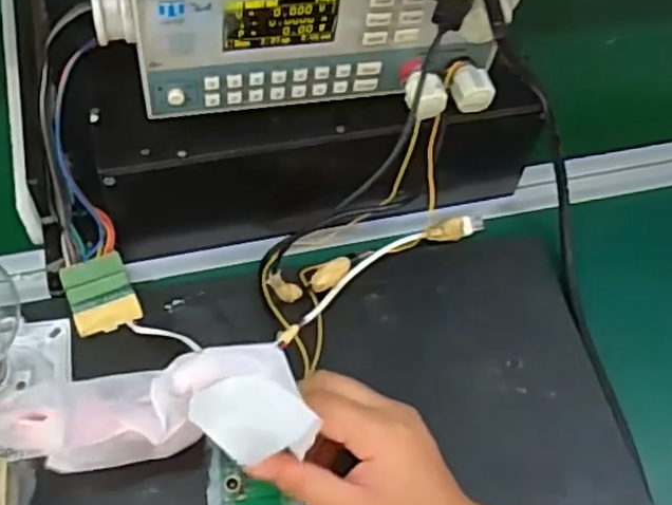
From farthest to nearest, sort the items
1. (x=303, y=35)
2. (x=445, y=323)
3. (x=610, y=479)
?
(x=445, y=323) > (x=610, y=479) > (x=303, y=35)

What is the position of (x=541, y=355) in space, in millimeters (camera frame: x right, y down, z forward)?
(136, 69, 488)

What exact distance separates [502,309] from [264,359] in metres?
0.211

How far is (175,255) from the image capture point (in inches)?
20.56

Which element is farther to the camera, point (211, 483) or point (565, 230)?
point (565, 230)

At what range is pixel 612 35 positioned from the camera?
1.048 meters

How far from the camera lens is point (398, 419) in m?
0.363

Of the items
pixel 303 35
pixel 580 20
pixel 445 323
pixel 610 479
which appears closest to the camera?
pixel 303 35

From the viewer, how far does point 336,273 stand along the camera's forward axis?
1.609 feet

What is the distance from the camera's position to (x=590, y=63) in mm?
1067

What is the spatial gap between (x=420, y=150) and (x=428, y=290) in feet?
0.335

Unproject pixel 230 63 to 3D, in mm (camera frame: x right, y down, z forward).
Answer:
(-60, -106, 404)

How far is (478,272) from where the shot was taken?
525 millimetres

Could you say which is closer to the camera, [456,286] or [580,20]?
[456,286]

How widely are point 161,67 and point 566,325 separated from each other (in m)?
0.316

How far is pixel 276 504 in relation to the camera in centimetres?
41.8

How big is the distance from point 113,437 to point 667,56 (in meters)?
0.927

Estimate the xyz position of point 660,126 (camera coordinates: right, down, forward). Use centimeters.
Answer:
(44.2, -17.2, 100.4)

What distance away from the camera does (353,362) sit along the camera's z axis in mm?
466

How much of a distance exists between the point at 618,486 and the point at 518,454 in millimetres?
61

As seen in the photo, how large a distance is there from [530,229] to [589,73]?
62.1cm

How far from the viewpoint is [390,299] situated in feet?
1.645

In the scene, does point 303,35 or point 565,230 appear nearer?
point 303,35
